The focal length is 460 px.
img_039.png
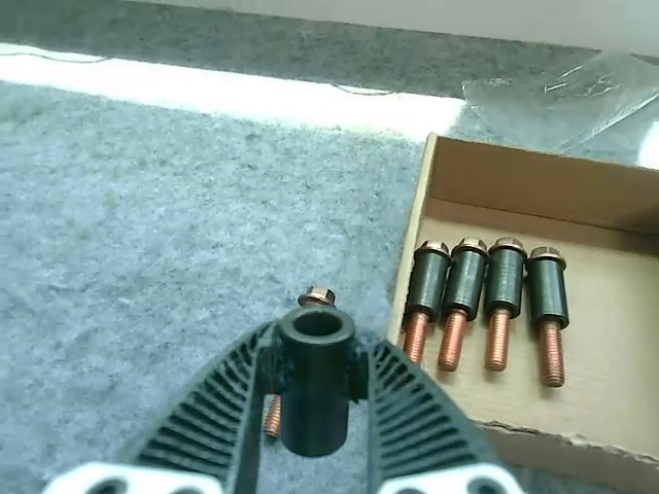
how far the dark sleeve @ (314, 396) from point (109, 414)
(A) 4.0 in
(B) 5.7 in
(B) 5.7 in
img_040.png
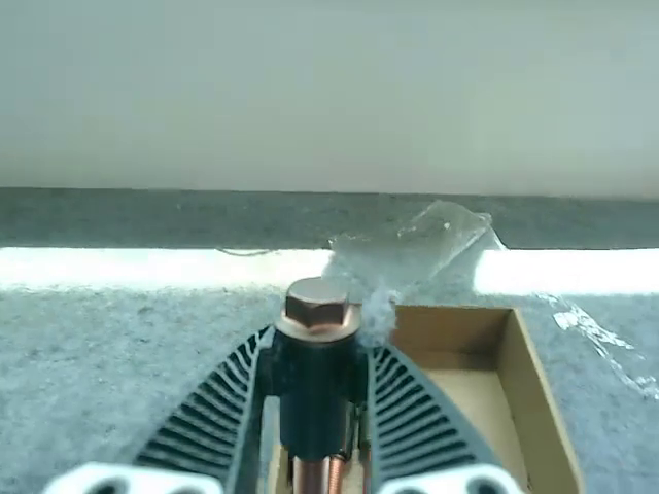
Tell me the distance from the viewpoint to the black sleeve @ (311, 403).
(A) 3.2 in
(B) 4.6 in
(B) 4.6 in
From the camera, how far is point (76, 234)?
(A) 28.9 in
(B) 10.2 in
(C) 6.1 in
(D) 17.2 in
(D) 17.2 in
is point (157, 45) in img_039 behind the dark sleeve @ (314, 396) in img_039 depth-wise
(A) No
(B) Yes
(B) Yes
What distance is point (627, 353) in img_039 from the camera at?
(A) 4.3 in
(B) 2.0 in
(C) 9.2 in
(C) 9.2 in
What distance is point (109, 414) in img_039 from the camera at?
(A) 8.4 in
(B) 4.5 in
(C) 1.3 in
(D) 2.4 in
(A) 8.4 in
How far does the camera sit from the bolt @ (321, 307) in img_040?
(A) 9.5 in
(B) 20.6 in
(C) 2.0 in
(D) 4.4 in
(D) 4.4 in
